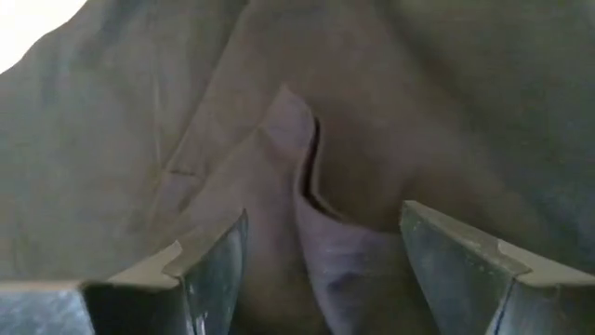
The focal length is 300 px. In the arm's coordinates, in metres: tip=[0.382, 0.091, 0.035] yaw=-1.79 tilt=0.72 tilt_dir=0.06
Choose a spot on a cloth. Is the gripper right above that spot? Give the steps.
Cloth: pixel (447, 96)
Spot straight below the gripper: (337, 230)
Offset right in the image ≈ 0.054 m
Offset up in the image ≈ 0.061 m
Image right, in the arm's axes = (cos(yaw), sin(yaw)) = (cos(-1.79), sin(-1.79)) = (-0.217, -0.976)
Image up, in the arm's axes = (-sin(yaw), cos(yaw)) = (0.976, -0.217)
Move = offset right × image right + offset up × image up = 0.054 × (-0.217, -0.976) + 0.061 × (0.976, -0.217) = (0.048, -0.066) m
Target = tip + move = (0.382, 0.091) + (0.048, -0.066) = (0.430, 0.025) m
Distance to move = √(0.048² + (-0.066)²) = 0.082 m
Lined up (within 0.02 m)? 0.082 ≥ 0.02, so no
